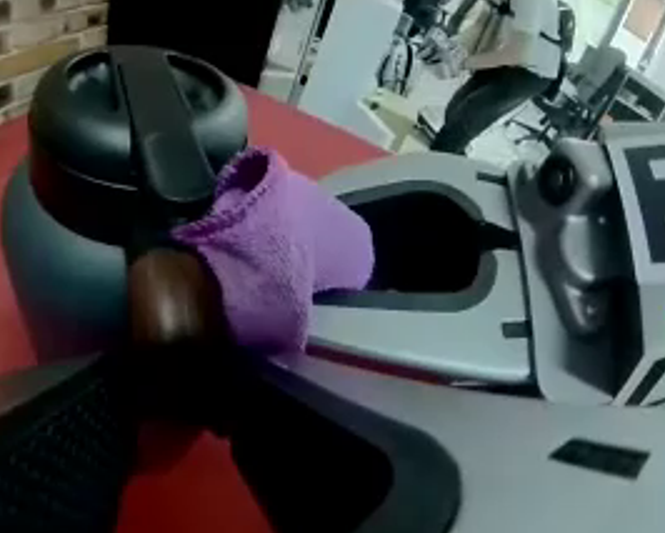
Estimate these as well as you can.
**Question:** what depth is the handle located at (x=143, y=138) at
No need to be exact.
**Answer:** I'd estimate 4 in.

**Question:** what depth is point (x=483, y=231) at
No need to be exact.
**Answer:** I'd estimate 6 in.

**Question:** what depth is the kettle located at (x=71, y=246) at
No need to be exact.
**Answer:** I'd estimate 4 in.

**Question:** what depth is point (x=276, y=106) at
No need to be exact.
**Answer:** I'd estimate 24 in.

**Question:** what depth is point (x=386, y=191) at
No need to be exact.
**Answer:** I'd estimate 7 in.

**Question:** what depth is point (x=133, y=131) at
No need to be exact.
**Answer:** I'd estimate 4 in.

